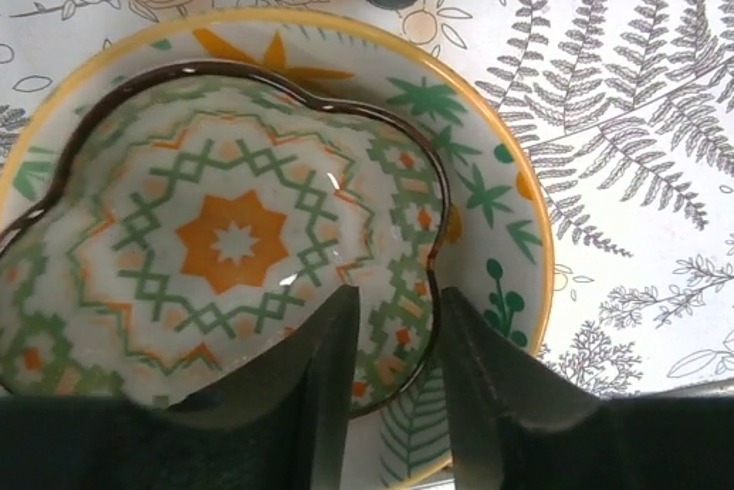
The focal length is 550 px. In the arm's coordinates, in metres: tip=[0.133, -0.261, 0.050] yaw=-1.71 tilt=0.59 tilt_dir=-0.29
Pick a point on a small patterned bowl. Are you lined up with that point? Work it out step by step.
Small patterned bowl: pixel (219, 195)
Spot straight below the gripper: (396, 300)
Error right in the image ~ -0.040 m
Error up in the image ~ 0.033 m
Image right, in the arm's axes = (cos(yaw), sin(yaw)) = (cos(-1.71), sin(-1.71)) = (-0.139, -0.990)
Image up, in the arm's axes = (-sin(yaw), cos(yaw)) = (0.990, -0.139)
Move = error right * image right + error up * image up = -0.040 * (-0.139, -0.990) + 0.033 * (0.990, -0.139) = (0.038, 0.035) m
Goal = tip + move = (0.133, -0.261) + (0.038, 0.035) = (0.171, -0.226) m
Distance to move = sqrt(0.038**2 + 0.035**2) = 0.052 m
Lined up (within 0.02 m)? 0.052 >= 0.02, so no
